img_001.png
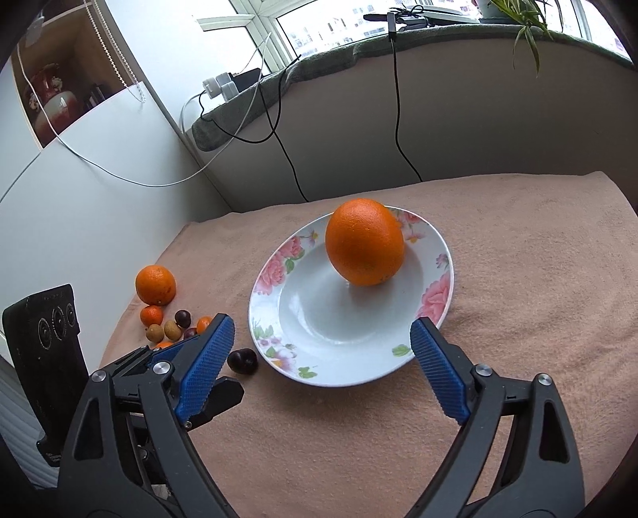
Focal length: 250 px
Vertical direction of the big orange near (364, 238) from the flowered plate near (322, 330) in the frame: up
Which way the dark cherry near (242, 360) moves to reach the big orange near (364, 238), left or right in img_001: right.
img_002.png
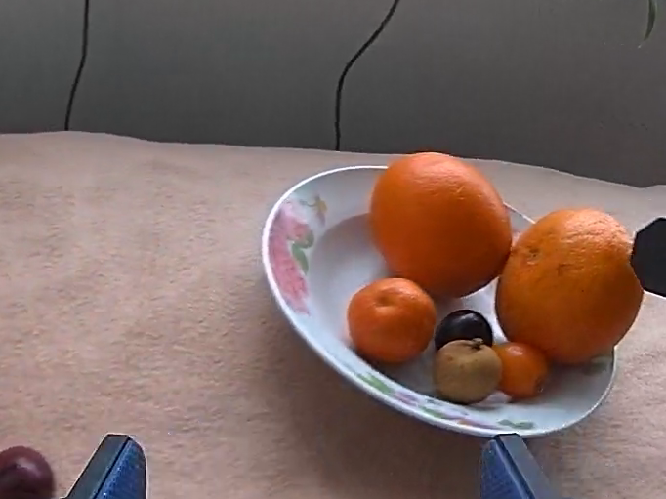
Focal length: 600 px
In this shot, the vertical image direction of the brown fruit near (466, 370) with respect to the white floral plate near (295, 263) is down.
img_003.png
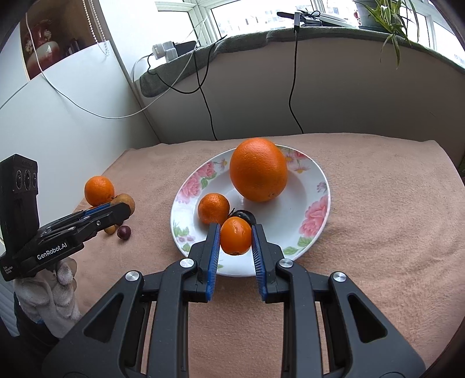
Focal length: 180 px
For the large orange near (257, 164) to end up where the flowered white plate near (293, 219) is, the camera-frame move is 1.5 in right, 2.2 in down and 0.0 in back.
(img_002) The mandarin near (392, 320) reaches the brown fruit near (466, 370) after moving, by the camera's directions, 1.2 in right, 0.8 in down and 0.3 in back.
